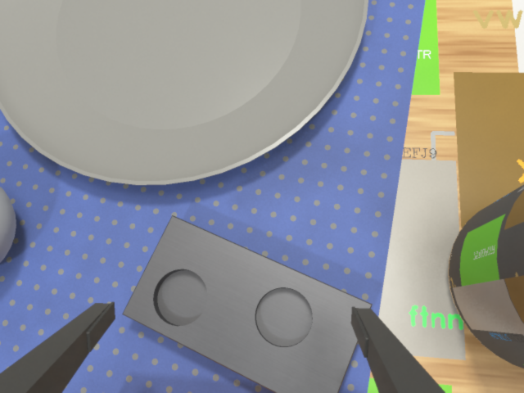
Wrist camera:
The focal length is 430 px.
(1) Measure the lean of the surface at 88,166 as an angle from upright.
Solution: 57°
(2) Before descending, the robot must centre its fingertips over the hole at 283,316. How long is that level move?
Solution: 1.3 centimetres
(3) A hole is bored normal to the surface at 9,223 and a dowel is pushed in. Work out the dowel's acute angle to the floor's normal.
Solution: 76°
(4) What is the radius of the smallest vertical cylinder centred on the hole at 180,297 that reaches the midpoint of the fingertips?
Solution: 3.3 centimetres
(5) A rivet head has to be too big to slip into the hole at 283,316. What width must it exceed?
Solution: 2.4 centimetres
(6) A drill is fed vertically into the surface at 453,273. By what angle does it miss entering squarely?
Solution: 90°
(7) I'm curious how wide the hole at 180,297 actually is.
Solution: 2.4 centimetres
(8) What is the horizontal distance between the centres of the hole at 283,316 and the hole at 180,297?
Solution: 4.5 centimetres
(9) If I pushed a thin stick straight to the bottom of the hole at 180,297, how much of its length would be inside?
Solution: 0.6 centimetres
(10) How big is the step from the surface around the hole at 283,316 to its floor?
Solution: 0.5 centimetres
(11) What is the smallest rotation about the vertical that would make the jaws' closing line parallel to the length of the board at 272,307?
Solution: 23°
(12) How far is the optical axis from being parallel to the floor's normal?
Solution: 16°
